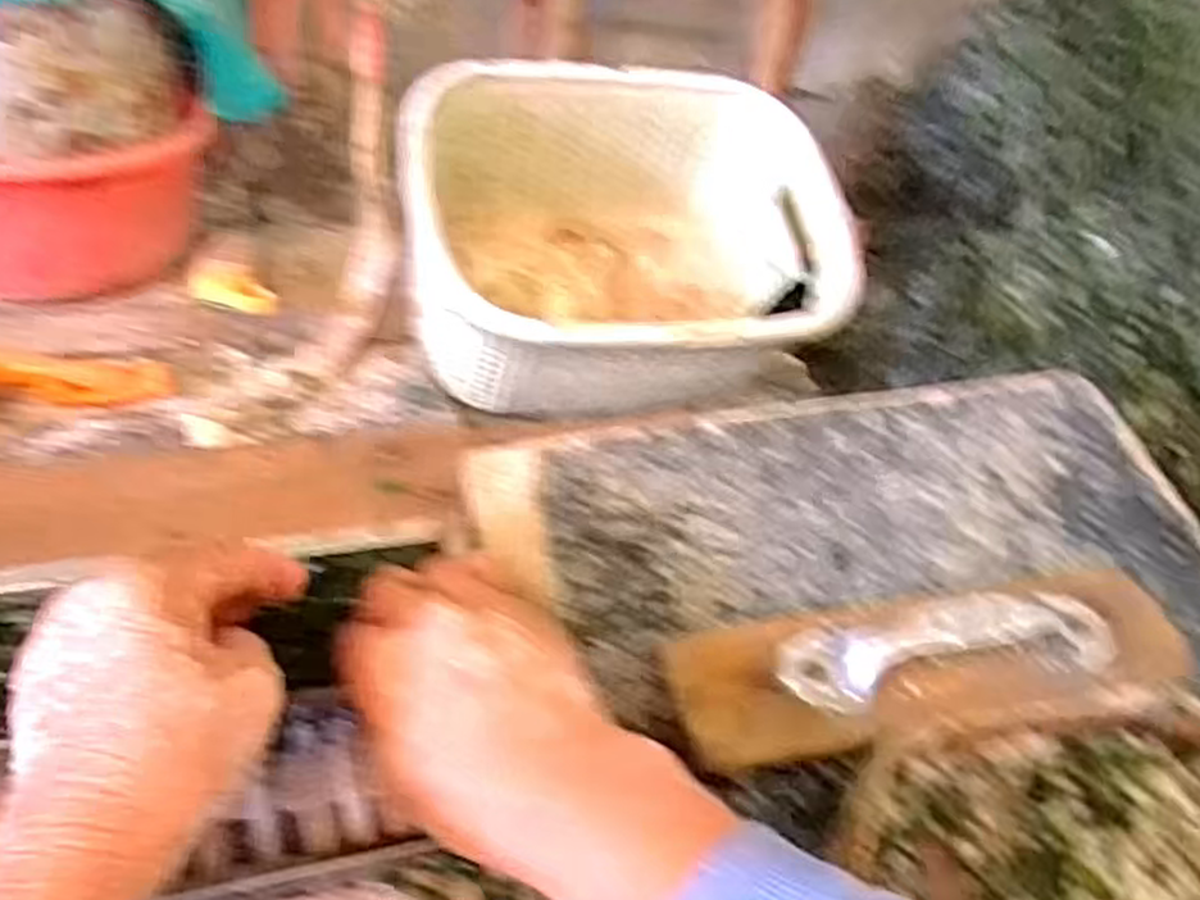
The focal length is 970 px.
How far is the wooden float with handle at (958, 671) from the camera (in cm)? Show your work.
Endpoints: (673, 704), (1183, 634)
True span ≈ 20.2 cm
Apparent span = √((1183 - 673)² + (704 - 634)²) = 515 px
Depth = focal length × true span / apparent span = 970 × 20.2 / 515 = 38.0 cm
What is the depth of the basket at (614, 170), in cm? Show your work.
Endpoints: (405, 243), (860, 243)
True span ≈ 27.0 cm
Apparent span = 860 - 405 = 455 px
Depth = focal length × true span / apparent span = 970 × 27.0 / 455 = 57.6 cm
